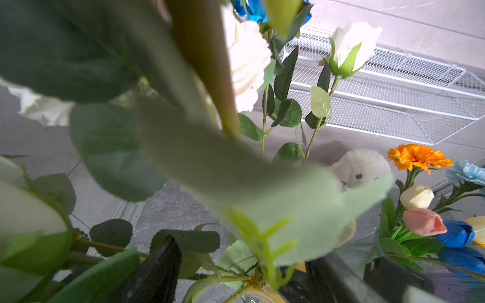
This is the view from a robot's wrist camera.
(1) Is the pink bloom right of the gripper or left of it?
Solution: right
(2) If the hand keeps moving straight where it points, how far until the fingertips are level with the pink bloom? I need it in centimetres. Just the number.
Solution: 10.3
